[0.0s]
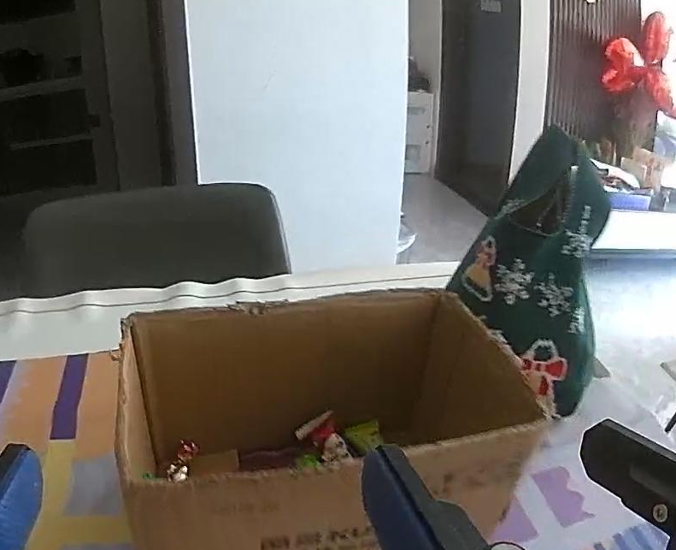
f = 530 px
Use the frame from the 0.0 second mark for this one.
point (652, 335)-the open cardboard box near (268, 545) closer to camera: The open cardboard box near (268, 545).
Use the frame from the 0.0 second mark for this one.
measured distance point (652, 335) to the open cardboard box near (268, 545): 2288 millimeters.
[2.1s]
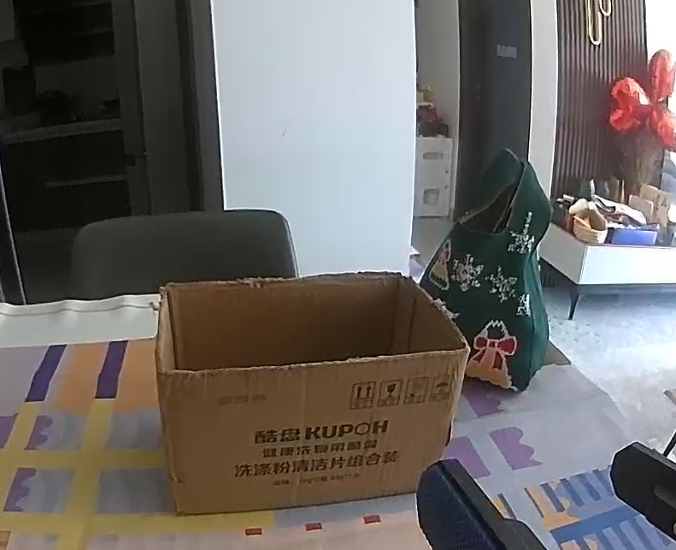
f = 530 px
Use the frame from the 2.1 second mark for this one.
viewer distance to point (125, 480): 419 millimeters.
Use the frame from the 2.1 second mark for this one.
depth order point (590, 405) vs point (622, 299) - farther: Point (622, 299).
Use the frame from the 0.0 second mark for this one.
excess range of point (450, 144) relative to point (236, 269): 2937 millimeters.
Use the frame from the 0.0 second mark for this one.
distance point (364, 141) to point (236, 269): 862 millimeters.
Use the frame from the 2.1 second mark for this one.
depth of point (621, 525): 400 millimeters.
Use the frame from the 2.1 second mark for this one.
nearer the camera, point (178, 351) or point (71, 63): Point (178, 351).
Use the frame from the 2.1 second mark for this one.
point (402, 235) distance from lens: 1707 millimeters.
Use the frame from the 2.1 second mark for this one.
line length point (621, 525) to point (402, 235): 1353 millimeters.
